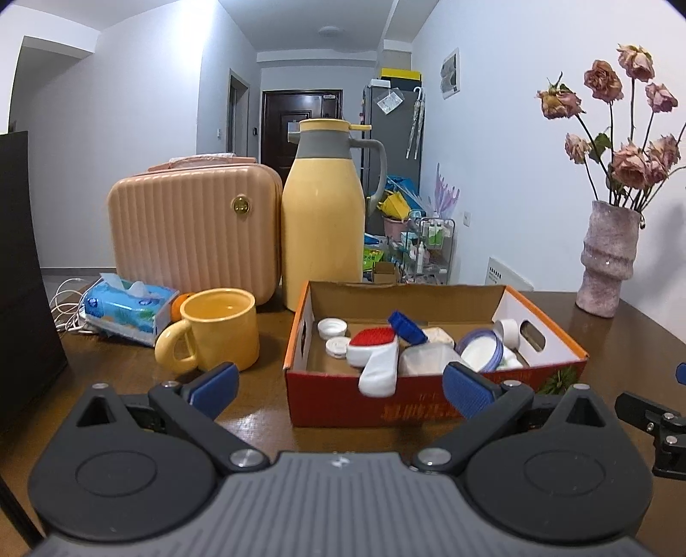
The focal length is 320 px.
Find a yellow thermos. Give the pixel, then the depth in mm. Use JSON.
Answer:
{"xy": [324, 219], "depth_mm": 474}

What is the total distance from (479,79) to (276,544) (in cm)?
206.2

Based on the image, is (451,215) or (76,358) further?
(451,215)

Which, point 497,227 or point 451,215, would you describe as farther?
point 451,215

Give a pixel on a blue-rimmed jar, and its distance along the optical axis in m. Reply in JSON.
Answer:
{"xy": [478, 349], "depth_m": 0.361}

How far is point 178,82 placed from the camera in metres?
2.071

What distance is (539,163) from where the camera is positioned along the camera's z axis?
105.4cm

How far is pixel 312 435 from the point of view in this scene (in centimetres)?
28.3

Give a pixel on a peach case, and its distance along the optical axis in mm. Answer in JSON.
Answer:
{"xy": [193, 229], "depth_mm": 459}

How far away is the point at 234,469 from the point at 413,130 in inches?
124.58

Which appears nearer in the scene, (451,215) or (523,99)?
(523,99)

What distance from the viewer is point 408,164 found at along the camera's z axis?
2.868m

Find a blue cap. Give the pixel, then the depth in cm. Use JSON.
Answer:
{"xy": [407, 328], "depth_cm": 36.0}

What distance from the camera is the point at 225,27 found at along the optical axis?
2331mm

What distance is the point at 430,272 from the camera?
7.118ft

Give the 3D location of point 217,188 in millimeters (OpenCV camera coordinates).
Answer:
(-186, -146, 440)

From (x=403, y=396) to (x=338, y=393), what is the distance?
5.9 centimetres

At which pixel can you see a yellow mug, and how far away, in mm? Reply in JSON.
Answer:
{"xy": [217, 330], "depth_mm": 338}

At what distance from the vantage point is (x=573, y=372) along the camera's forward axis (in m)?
0.276

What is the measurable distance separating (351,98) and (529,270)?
3993 millimetres

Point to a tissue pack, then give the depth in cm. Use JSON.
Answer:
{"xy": [129, 306], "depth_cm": 37.9}

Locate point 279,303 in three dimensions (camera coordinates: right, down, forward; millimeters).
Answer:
(-110, 30, 559)

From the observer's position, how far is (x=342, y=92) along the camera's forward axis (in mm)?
4054
